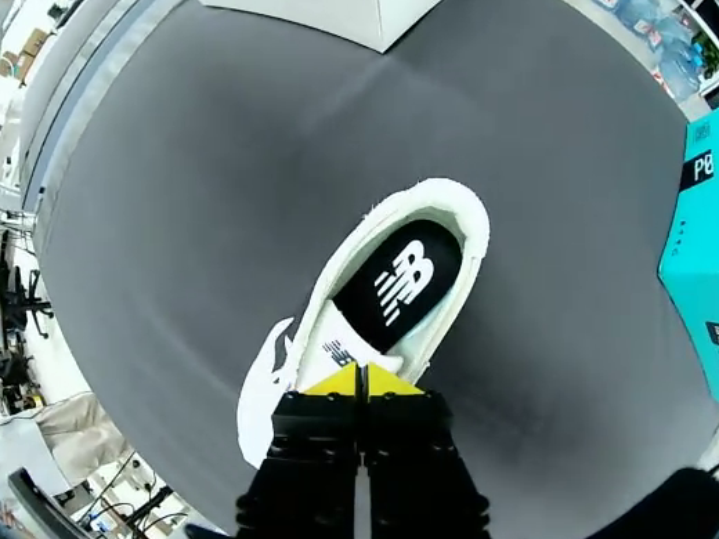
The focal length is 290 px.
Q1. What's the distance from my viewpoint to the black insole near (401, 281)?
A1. 20.3 cm.

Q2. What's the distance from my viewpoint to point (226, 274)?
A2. 26.7 cm.

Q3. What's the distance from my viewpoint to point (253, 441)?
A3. 20.2 cm.

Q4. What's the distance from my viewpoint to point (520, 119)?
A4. 22.4 cm.

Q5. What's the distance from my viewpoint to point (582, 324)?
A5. 21.7 cm.

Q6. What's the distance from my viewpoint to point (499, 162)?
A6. 22.9 cm.

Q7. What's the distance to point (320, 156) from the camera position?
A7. 25.2 cm.

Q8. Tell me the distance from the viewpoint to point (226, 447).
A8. 27.2 cm.

